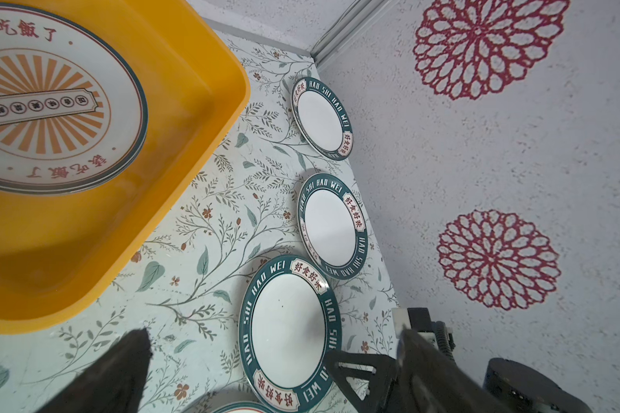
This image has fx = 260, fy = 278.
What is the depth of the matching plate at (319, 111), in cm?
51.7
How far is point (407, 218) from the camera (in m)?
0.584
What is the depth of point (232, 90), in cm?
37.1
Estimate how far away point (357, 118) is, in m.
0.644
